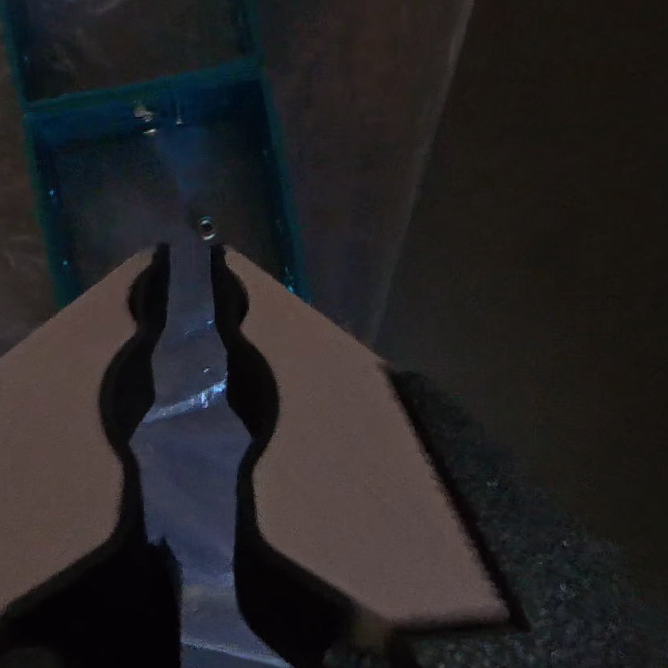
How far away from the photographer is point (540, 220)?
0.600ft

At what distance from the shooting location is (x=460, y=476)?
85 millimetres

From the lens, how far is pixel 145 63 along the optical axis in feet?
0.516

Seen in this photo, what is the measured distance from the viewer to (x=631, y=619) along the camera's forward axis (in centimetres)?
7.3

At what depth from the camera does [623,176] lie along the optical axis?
0.615ft

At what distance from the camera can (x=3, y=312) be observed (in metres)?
0.151

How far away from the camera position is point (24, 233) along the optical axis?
15.2 centimetres

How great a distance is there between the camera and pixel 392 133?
173 millimetres
